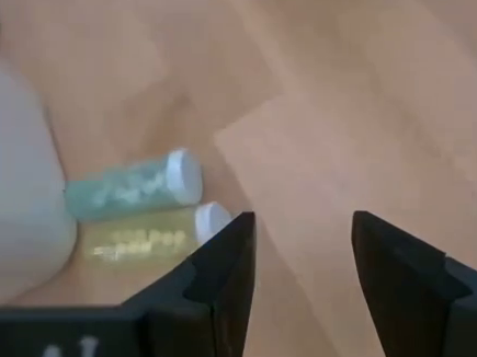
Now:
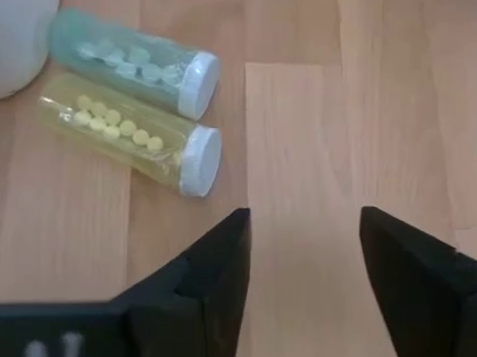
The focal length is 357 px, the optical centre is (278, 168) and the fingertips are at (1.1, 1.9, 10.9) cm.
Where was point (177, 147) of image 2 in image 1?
[192, 232]
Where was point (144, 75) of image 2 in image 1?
[145, 192]
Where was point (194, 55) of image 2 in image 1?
[168, 158]
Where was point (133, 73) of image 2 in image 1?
[138, 196]
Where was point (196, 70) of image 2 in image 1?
[174, 167]
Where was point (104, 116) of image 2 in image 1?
[135, 238]
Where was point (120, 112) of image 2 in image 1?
[143, 229]
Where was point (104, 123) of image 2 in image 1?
[137, 243]
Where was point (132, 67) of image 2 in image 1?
[134, 192]
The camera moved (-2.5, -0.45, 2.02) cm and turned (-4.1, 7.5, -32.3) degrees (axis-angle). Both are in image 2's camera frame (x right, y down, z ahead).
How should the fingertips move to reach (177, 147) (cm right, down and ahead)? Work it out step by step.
Match in image 1: (192, 232)
Lens distortion: small
With the camera's turn undone = (192, 232) rotated by (4.1, -7.5, 32.3) degrees = (129, 138)
Shift in x = 129 − 177 = -48 px
Pixels from centre = 129 − 278 = -149 px
Depth = (focal length × move right − pixels from centre × move ahead) ÷ shift = (357 × (-2.5) − (-149) × 2.02) ÷ (-48) = (-892.5 − (-300.98)) ÷ (-48) = -591.52 ÷ (-48) = 12.3 cm
Right of the camera = (x − centre x) × depth ÷ focal length = (177 − 278) × 12.3 ÷ 357 = -3.5 cm
Down from the camera = (y − centre y) × depth ÷ focal length = (147 − 168) × 12.3 ÷ 357 = -0.7 cm
From the fingertips = (right, down, depth) − fingertips = (-3.5, -0.7, 12.3) − (1.1, 1.9, 10.9) = (-4.6, -2.6, 1.4) cm
Is that point where the fingertips would close? no
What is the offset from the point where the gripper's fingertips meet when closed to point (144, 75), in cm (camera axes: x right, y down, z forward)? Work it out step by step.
Match in image 1: (145, 192)
Lens distortion: small
With the camera's turn undone = (145, 192) rotated by (4.1, -7.5, 32.3) degrees = (106, 75)
Shift in x = 106 − 144 = -38 px
Pixels from centre = 106 − 278 = -172 px
Depth = (focal length × move right − pixels from centre × move ahead) ÷ shift = (357 × (-2.5) − (-172) × 2.02) ÷ (-38) = (-892.5 − (-347.44)) ÷ (-38) = -545.06 ÷ (-38) = 14.3 cm
Right of the camera = (x − centre x) × depth ÷ focal length = (144 − 278) × 14.3 ÷ 357 = -5.4 cm
Down from the camera = (y − centre y) × depth ÷ focal length = (75 − 168) × 14.3 ÷ 357 = -3.7 cm
From the fingertips = (right, down, depth) − fingertips = (-5.4, -3.7, 14.3) − (1.1, 1.9, 10.9) = (-6.5, -5.6, 3.4) cm
Is that point where the fingertips would close? no
